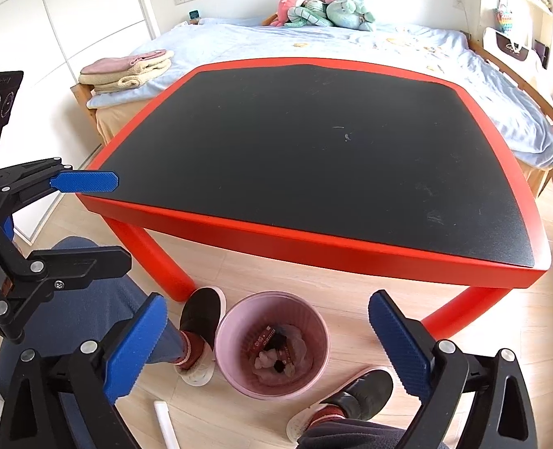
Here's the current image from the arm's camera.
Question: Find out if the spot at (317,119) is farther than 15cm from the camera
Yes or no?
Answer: yes

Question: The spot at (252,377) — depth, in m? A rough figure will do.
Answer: 0.49

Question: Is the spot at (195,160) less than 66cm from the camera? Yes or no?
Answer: yes

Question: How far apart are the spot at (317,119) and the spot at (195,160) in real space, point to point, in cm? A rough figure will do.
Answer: 18

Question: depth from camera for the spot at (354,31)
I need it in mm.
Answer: 962

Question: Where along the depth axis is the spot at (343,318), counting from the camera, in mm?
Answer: 614

